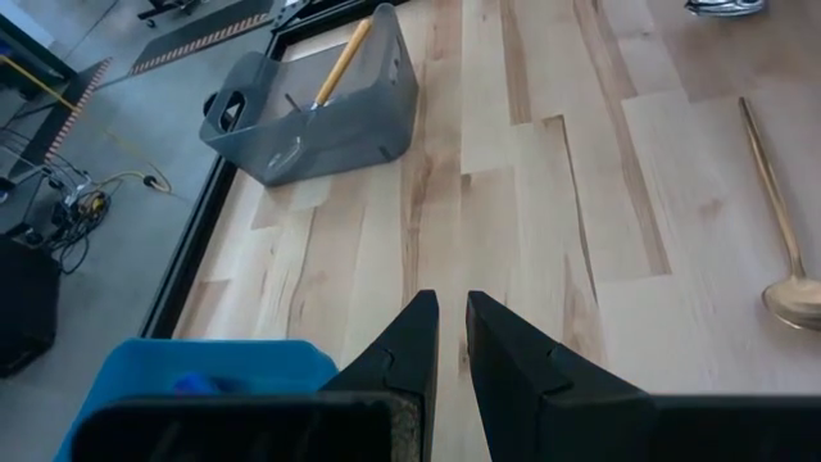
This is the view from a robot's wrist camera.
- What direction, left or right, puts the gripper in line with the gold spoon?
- Right
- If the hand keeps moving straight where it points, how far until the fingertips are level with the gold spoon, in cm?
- Around 8.3 centimeters
